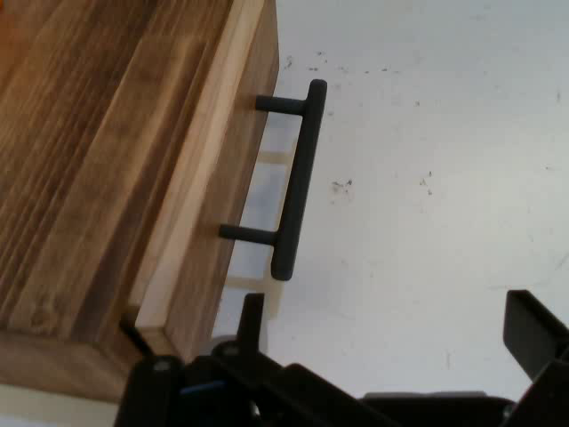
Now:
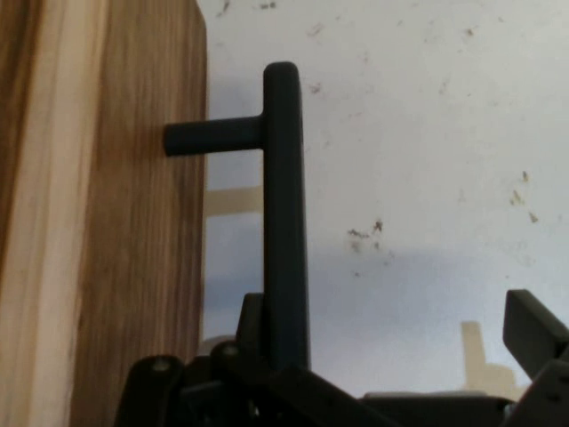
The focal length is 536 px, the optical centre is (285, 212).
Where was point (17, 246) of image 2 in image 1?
[205, 104]
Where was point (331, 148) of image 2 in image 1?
[332, 142]
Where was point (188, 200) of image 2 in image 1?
[254, 142]
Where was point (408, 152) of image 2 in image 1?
[373, 152]
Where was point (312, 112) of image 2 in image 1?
[326, 124]
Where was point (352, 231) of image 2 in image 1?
[335, 182]
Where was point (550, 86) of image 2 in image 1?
[454, 135]
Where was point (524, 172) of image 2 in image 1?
[430, 171]
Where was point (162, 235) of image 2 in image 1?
[245, 142]
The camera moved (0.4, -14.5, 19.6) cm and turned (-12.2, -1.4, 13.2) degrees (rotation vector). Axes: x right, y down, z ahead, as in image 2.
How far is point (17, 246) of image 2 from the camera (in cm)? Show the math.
In image 1: (205, 104)
Lens distortion: small
Corrected for the turn = (205, 104) rotated by (12.2, 1.4, -13.2) degrees = (176, 1)
Parallax in y = 1 - 246 = -245 px
Pixels from centre = 1 - 212 = -211 px
Depth = (focal length * move down - pixels from centre * move ahead) / parallax = (536 * (-14.5) - (-211) * 19.6) / (-245) = (-7772 - (-4135.6)) / (-245) = -3636.4 / (-245) = 14.8 cm
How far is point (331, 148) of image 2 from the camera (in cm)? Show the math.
In image 1: (332, 142)
Lens distortion: small
Corrected for the turn = (332, 142) rotated by (12.2, 1.4, -13.2) degrees = (316, 10)
Parallax in y = 10 - 148 = -138 px
Pixels from centre = 10 - 212 = -202 px
Depth = (focal length * move down - pixels from centre * move ahead) / parallax = (536 * (-14.5) - (-202) * 19.6) / (-138) = (-7772 - (-3959.2)) / (-138) = -3812.8 / (-138) = 27.6 cm
